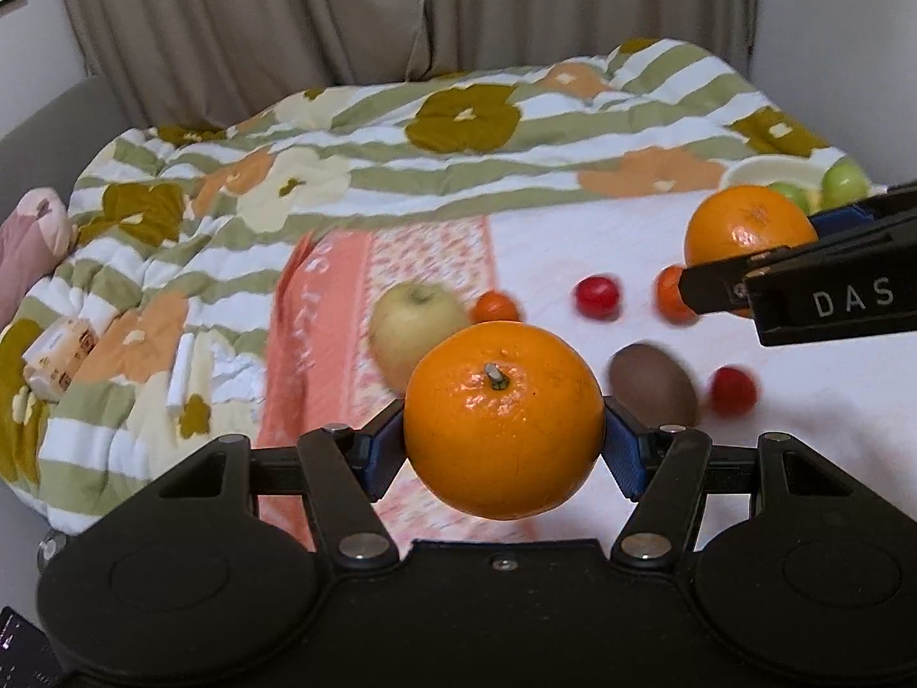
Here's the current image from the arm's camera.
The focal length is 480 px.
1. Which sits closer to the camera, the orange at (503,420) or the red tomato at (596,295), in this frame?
orange
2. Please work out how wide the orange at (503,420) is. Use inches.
2.2
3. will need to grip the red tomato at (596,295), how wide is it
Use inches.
1.3
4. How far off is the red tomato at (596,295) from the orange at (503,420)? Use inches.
9.0
